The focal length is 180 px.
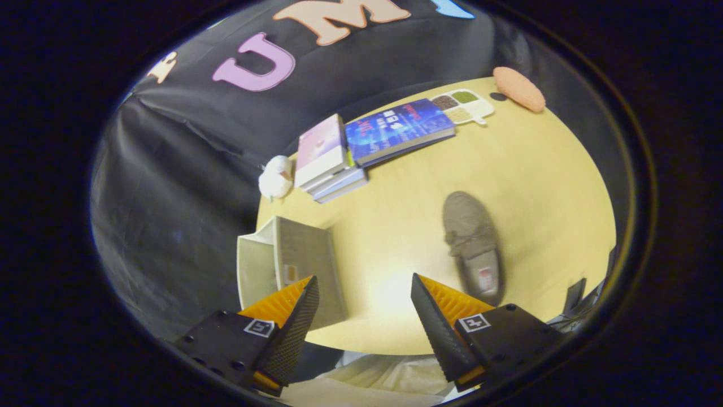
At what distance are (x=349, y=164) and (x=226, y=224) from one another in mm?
701

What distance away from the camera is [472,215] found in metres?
0.25

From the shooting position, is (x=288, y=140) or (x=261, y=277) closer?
(x=261, y=277)

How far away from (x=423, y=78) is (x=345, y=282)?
834 millimetres

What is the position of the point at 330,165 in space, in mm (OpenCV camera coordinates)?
(-87, -124, 425)

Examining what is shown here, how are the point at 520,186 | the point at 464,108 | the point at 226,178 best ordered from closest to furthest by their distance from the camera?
the point at 520,186 < the point at 464,108 < the point at 226,178

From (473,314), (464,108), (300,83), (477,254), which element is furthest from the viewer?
(300,83)

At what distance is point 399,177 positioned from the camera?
0.43 meters

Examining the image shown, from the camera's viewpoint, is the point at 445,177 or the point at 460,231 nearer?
the point at 460,231

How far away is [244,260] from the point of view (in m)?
0.40

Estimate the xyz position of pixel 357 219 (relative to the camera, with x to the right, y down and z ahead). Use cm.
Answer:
(-2.1, 2.4, 44.5)

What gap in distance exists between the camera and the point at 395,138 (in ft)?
1.30

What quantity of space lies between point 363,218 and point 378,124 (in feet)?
0.94

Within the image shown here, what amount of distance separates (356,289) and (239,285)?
0.993ft

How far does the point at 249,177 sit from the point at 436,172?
0.95 meters

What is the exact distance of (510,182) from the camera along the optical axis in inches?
11.39

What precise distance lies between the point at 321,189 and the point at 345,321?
0.39 meters

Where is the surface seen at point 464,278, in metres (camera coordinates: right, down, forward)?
(0.151, 0.121, 0.239)

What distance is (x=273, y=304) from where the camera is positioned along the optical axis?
0.09 meters

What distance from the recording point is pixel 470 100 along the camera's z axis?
0.37 metres

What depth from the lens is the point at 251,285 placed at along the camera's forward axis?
0.38 m

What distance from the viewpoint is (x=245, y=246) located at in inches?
16.36

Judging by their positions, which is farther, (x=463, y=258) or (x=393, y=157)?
(x=393, y=157)
